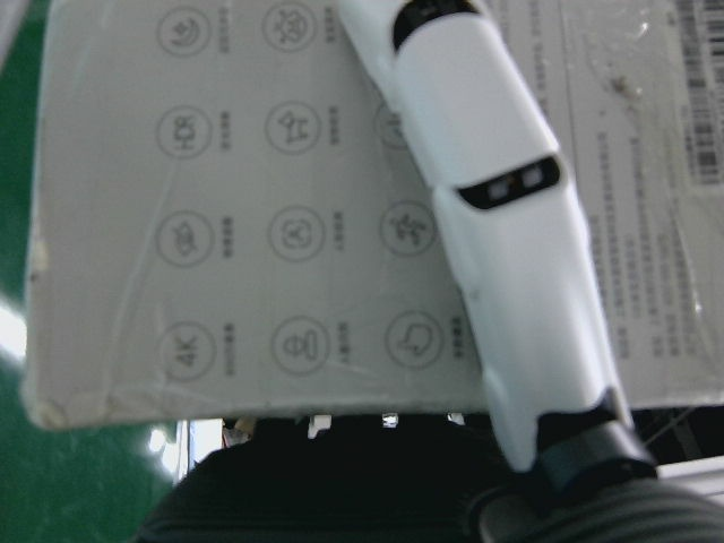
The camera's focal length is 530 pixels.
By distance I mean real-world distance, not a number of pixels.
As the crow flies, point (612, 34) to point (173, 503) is 135 mm.
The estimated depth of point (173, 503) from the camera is 101 mm.
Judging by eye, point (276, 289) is 109 mm from the camera.
